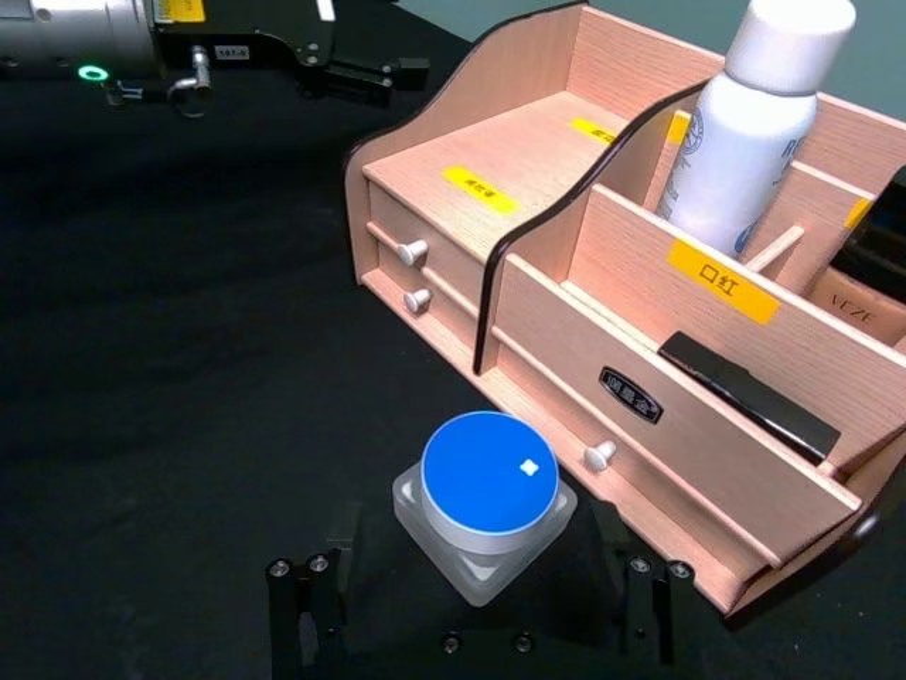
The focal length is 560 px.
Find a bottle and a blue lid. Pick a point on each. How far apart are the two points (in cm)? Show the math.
Bottle: pixel (753, 116), depth ≈ 20.7 cm
Blue lid: pixel (489, 468), depth ≈ 21.7 cm
Difference in the image plane ≈ 16.6 cm
Depth difference = 21.7 − 20.7 = 1.0 cm
Distance = √(difference in the image plane² + depth difference²) = √(16.6² + 1.0²) = 16.6 cm
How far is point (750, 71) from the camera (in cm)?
20.2
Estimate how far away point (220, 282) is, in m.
0.363
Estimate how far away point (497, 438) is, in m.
0.226
